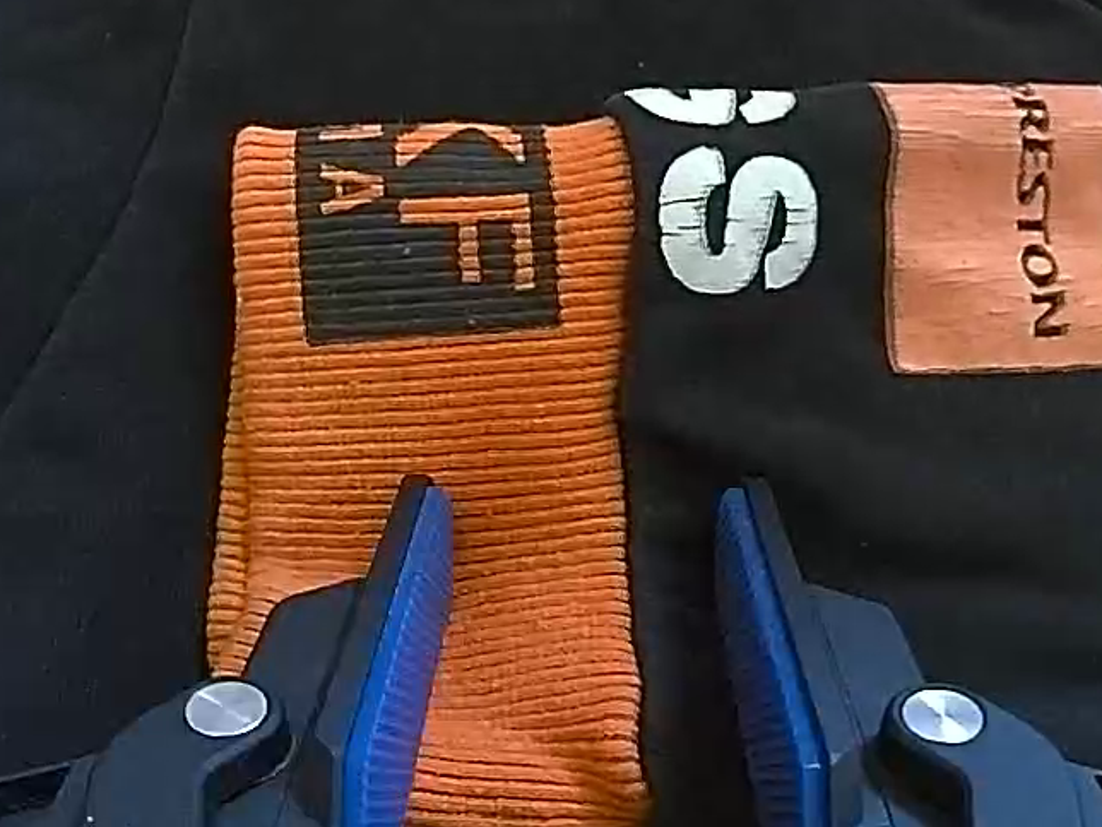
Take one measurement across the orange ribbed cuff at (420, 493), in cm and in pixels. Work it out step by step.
Real size: about 4.5 cm
Edge pixels: (218, 499), (625, 488)
Size in pixels = sqrt((625 - 218)^2 + (499 - 488)^2) = 407 px
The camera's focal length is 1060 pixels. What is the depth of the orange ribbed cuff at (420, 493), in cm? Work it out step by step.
Depth = focal length * real size / size in pixels = 1060 * 4.5 / 407 = 11.7 cm
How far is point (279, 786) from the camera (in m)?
0.073
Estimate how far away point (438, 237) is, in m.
0.119
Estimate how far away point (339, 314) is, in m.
0.115
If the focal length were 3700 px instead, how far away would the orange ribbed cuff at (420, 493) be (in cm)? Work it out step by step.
Depth = focal length * real size / size in pixels = 3700 * 4.5 / 407 = 40.9 cm
